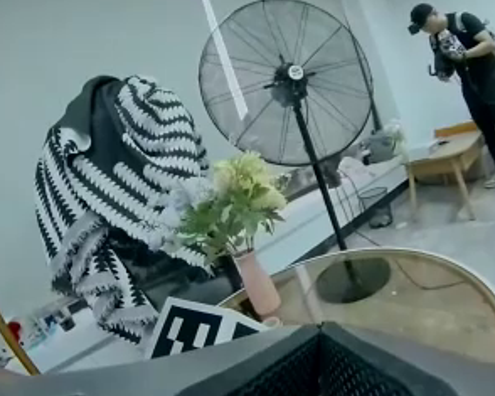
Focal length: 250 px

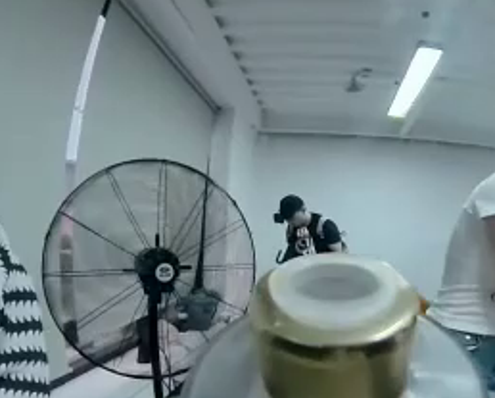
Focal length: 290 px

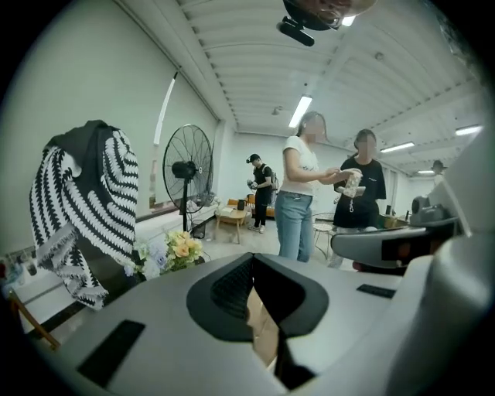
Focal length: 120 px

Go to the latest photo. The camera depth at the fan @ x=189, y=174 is 0.94 meters.
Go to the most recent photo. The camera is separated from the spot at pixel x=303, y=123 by 0.76 meters.
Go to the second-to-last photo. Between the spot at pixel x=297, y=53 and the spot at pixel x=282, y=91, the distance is 0.74 meters.
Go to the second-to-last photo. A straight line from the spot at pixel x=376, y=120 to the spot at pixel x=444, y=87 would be 1.11 meters long.
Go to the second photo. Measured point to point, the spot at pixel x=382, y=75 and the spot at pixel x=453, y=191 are 1.83 meters apart.
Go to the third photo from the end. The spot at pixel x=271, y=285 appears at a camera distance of 0.50 meters.
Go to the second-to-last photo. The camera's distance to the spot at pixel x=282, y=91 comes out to 3.31 meters.
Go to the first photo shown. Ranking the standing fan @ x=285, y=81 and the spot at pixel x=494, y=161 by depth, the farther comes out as the spot at pixel x=494, y=161.
